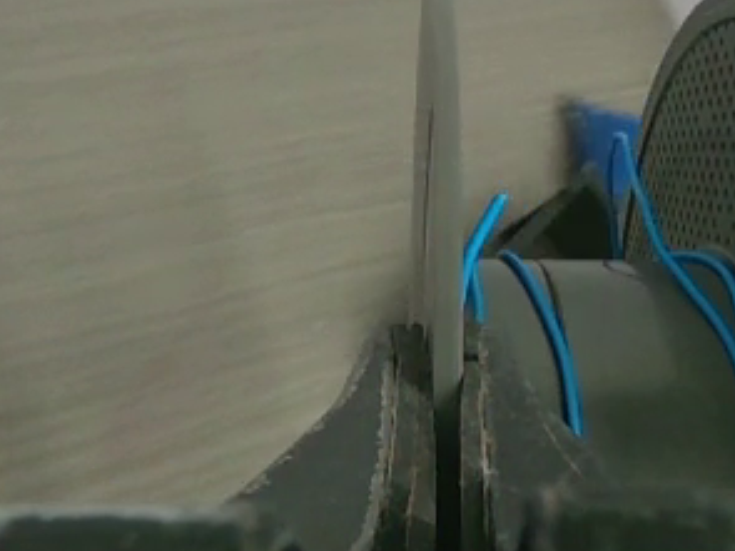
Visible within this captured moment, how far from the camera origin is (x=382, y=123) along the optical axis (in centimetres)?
67.7

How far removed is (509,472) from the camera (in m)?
0.089

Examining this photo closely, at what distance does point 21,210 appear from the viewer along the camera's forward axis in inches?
21.98

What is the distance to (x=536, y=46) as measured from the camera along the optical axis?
764 millimetres

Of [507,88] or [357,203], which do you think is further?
[507,88]

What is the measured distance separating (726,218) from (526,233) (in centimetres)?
41.0

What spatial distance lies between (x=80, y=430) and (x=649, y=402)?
41.7 cm

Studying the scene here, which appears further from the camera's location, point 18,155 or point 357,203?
point 357,203

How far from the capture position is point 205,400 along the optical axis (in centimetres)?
56.2

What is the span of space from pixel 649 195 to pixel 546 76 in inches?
21.49

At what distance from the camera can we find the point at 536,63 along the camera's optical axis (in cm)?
75.7

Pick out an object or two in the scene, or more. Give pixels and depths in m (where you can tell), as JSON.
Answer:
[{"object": "flange", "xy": [447, 362], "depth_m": 0.116}, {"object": "blue cable", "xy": [659, 240]}]

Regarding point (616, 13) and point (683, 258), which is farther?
point (616, 13)

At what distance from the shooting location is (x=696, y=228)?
0.664ft

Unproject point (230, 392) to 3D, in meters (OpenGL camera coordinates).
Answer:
(-0.076, -0.066, -0.570)

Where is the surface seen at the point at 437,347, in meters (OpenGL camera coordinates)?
(0.009, -0.009, -0.117)

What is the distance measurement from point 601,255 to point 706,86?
1.525 feet

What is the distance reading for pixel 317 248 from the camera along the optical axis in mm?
623
